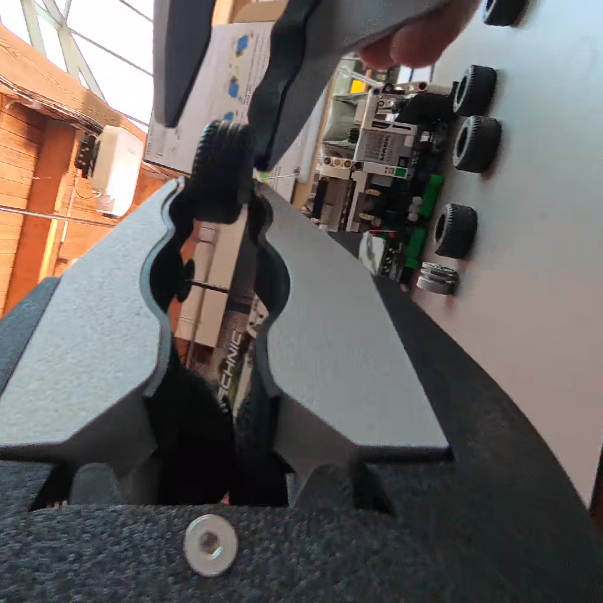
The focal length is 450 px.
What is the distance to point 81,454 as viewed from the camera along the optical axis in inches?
2.46

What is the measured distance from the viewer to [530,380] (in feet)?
0.57

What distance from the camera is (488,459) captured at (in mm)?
72

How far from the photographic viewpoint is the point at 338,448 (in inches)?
2.78

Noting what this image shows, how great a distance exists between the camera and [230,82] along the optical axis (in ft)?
2.46

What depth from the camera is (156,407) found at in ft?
0.23

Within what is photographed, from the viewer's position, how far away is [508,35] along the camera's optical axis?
263mm

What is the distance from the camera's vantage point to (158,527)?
2.10 inches

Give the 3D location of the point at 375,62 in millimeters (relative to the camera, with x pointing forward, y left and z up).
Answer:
(141, -23, 79)

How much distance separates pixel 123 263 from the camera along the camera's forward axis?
0.09 meters

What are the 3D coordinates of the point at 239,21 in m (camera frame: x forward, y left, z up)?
(0.719, 0.111, 0.499)

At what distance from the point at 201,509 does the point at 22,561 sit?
0.02 m

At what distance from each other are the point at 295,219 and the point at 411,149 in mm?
266

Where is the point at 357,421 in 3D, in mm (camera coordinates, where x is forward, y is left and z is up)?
(73, -7, -17)
